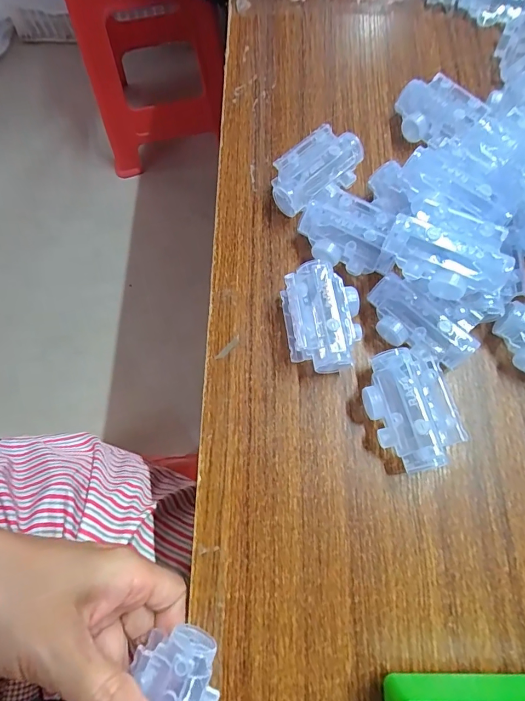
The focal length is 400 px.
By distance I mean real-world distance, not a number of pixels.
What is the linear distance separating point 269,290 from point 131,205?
1.018m

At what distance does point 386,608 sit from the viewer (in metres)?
0.217

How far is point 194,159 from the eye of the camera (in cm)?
106.5

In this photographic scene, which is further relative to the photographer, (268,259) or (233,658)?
(268,259)

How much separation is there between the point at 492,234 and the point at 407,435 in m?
0.122

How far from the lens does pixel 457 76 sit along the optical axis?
33.2 cm

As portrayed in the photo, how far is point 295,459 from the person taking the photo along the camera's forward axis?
0.242 m

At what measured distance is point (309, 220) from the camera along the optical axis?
27.2cm

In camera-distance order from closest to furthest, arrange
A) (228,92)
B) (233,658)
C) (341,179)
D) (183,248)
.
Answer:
(233,658) → (341,179) → (228,92) → (183,248)

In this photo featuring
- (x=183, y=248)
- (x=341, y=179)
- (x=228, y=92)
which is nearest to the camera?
(x=341, y=179)

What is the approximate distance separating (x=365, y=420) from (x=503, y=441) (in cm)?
8.5

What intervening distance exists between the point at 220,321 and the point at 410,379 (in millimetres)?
126

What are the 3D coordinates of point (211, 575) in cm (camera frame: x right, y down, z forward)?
(-2.9, 12.6, 22.3)

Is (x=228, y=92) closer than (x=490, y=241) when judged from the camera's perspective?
No

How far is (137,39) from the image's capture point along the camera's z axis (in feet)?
3.436

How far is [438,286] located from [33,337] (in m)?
1.048

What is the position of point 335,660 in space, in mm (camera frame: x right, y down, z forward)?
(39, 164, 210)

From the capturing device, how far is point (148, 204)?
1099mm

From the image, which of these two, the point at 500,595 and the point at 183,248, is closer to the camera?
the point at 500,595

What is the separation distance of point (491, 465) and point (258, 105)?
0.314 metres

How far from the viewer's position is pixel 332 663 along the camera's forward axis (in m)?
0.210

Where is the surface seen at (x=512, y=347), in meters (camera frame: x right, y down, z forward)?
(0.157, -0.002, 0.249)

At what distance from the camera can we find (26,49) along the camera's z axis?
1190mm
